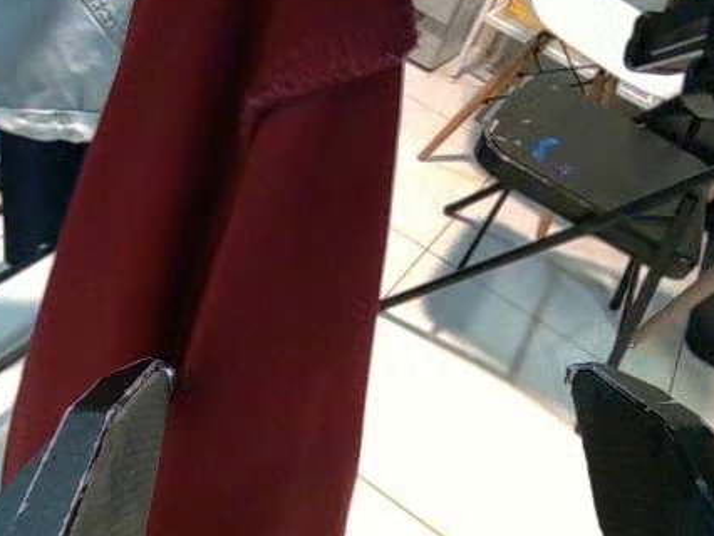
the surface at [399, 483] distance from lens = 99 centimetres
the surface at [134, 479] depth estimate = 9 centimetres
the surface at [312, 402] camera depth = 11 centimetres
